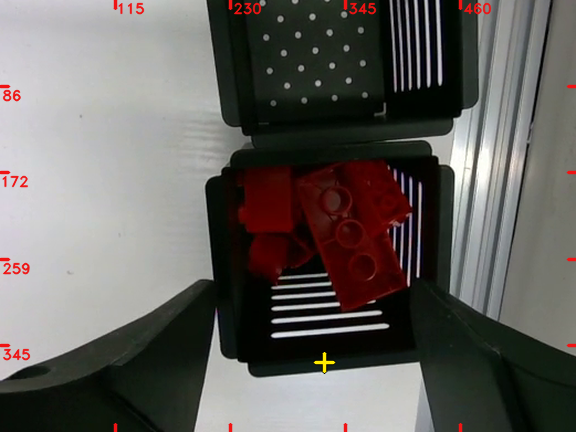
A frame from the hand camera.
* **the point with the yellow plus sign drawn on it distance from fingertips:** 4 centimeters
